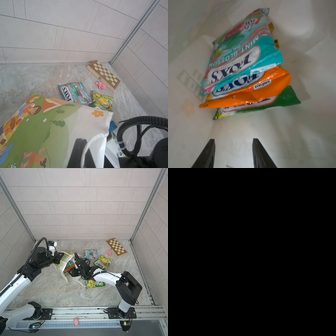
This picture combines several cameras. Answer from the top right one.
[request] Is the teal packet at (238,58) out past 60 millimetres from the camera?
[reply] yes
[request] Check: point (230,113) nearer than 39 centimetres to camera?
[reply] yes
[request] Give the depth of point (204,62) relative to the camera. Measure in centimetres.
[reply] 19.2 centimetres
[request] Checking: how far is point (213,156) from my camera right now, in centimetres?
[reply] 7.0 centimetres
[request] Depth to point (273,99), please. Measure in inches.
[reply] 6.0 inches
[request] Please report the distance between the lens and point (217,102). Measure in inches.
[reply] 5.9 inches
